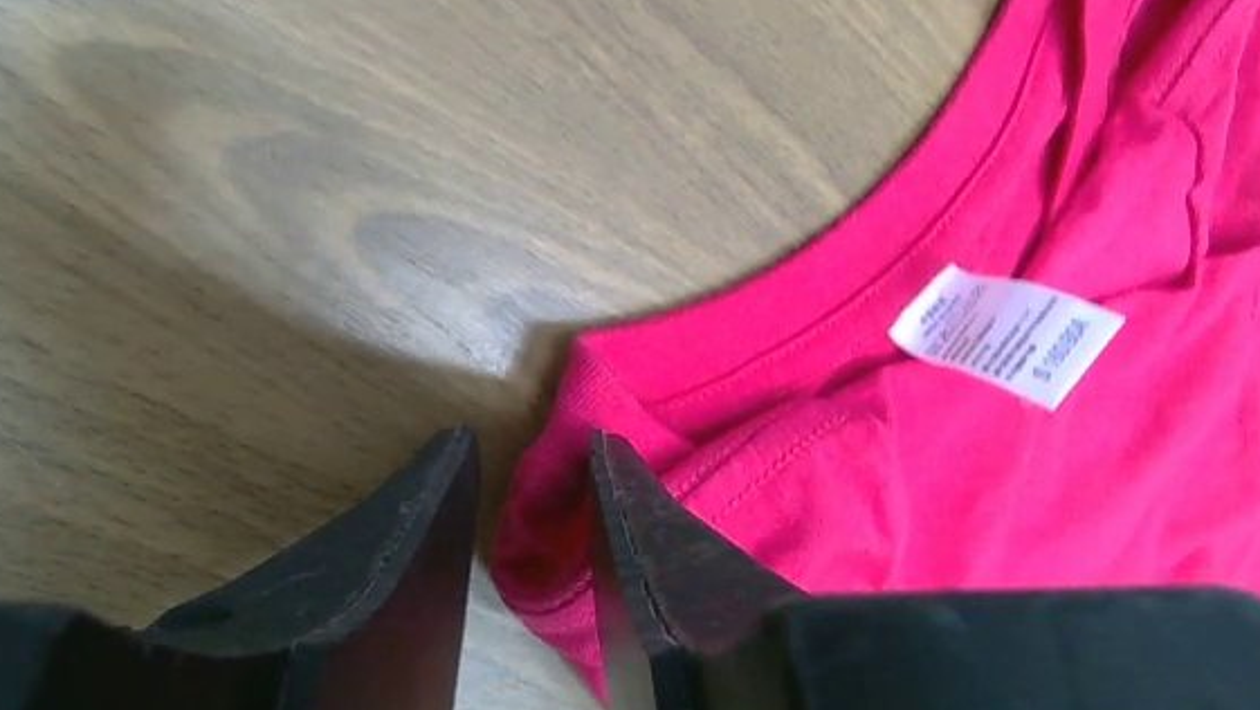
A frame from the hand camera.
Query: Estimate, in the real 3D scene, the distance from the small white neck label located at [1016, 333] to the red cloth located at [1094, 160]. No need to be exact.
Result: My estimate is 3in.
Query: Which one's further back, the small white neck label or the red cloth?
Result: The red cloth is the farther one.
